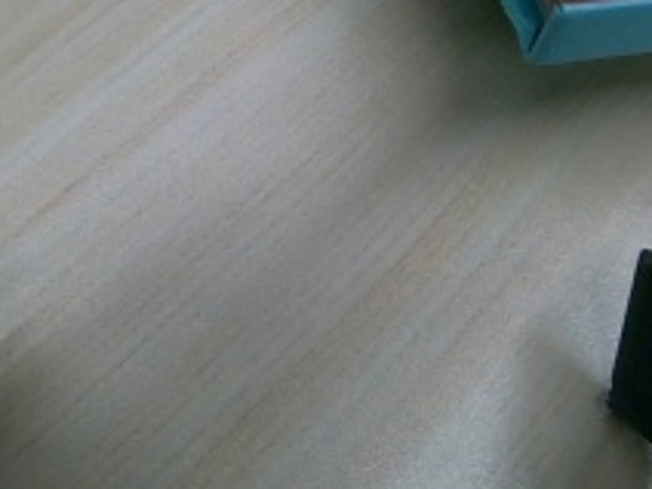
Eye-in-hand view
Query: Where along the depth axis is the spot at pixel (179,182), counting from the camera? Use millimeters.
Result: 110
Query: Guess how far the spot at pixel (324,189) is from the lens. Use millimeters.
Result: 113
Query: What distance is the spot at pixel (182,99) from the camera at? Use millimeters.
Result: 117
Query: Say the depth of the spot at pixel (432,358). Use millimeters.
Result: 103
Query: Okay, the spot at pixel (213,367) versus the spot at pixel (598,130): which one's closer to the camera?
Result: spot at pixel (213,367)
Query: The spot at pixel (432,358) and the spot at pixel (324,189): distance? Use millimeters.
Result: 32
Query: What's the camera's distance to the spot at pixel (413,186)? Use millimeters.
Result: 116
